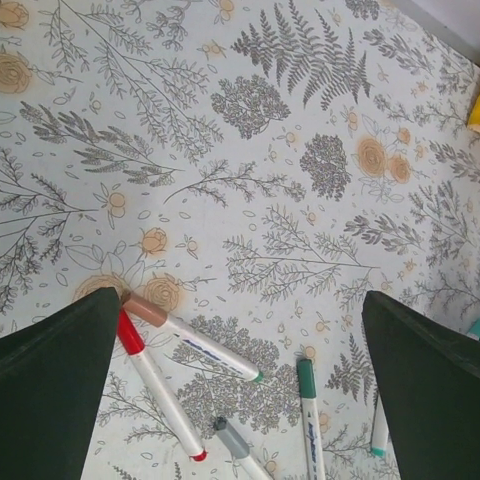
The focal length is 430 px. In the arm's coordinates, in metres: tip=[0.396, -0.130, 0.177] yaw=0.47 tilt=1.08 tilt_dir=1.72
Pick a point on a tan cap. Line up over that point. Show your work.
Tan cap: pixel (145, 310)
Going straight down, the gripper lands at: (120, 298)
Error right in the picture ≈ 0.016 m
Error up in the picture ≈ -0.009 m
Picture right, in the arm's axes = (cos(yaw), sin(yaw)) = (cos(0.47), sin(0.47)) = (0.892, 0.453)
Picture up, in the arm's axes = (-sin(yaw), cos(yaw)) = (-0.453, 0.892)
Move = error right × picture right + error up × picture up = 0.016 × (0.892, 0.453) + (-0.009) × (-0.453, 0.892) = (0.018, -0.001) m
Goal = tip + move = (0.396, -0.130) + (0.018, -0.001) = (0.414, -0.131) m
Distance to move = √(0.018² + (-0.001)²) = 0.018 m
Lined up before the move (within 0.02 m)? 0.018 < 0.02, so yes
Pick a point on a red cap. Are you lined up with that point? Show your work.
Red cap: pixel (130, 333)
Going straight down, the gripper lands at: (120, 298)
Error right in the picture ≈ 0.006 m
Error up in the picture ≈ -0.024 m
Picture right, in the arm's axes = (cos(yaw), sin(yaw)) = (cos(0.47), sin(0.47)) = (0.892, 0.453)
Picture up, in the arm's axes = (-sin(yaw), cos(yaw)) = (-0.453, 0.892)
Move = error right × picture right + error up × picture up = 0.006 × (0.892, 0.453) + (-0.024) × (-0.453, 0.892) = (0.016, -0.019) m
Goal = tip + move = (0.396, -0.130) + (0.016, -0.019) = (0.412, -0.149) m
Distance to move = √(0.016² + (-0.019)²) = 0.025 m
Lined up (within 0.02 m)? 0.025 ≥ 0.02, so no
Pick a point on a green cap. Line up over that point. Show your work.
Green cap: pixel (306, 377)
Going straight down, the gripper lands at: (120, 298)
Error right in the picture ≈ 0.152 m
Error up in the picture ≈ -0.065 m
Picture right, in the arm's axes = (cos(yaw), sin(yaw)) = (cos(0.47), sin(0.47)) = (0.892, 0.453)
Picture up, in the arm's axes = (-sin(yaw), cos(yaw)) = (-0.453, 0.892)
Move = error right × picture right + error up × picture up = 0.152 × (0.892, 0.453) + (-0.065) × (-0.453, 0.892) = (0.165, 0.011) m
Goal = tip + move = (0.396, -0.130) + (0.165, 0.011) = (0.561, -0.119) m
Distance to move = √(0.165² + 0.011²) = 0.165 m
Lined up before the move (within 0.02 m)? 0.165 ≥ 0.02, so no
